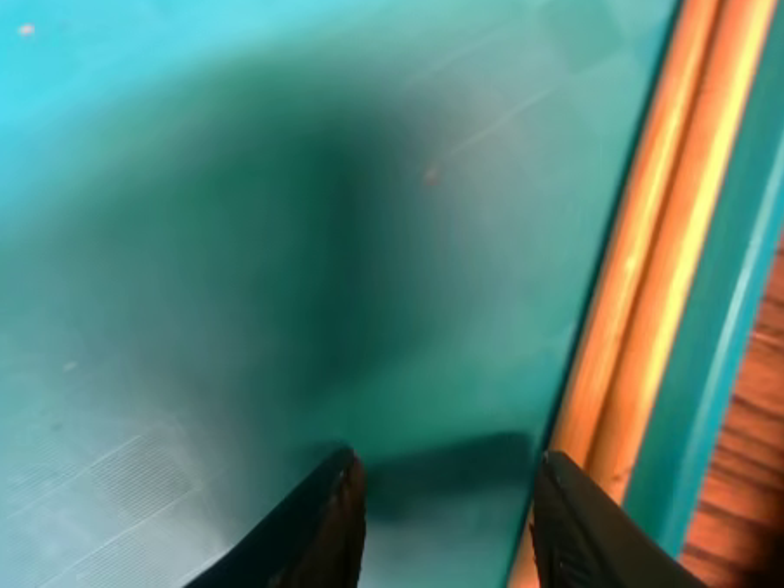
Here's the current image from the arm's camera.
1. For the thin wooden chopstick @ (621,446), what's the left/right correction for the gripper? Measure in mm. No need to be exact.
right: 32
2. Does the teal tray @ (261,169) appear on the left or right relative to the tool tip?
left
3. find the forward offset of the teal tray @ (261,169) from the fingertips along the gripper's pointing direction
Measure in mm. No need to be exact. Digits only.
19
4. How far forward must the end effector still travel before its fingertips draw even with the thin wooden chopstick @ (621,446)? Measure in mm. No need to be exact. Digits only.
8
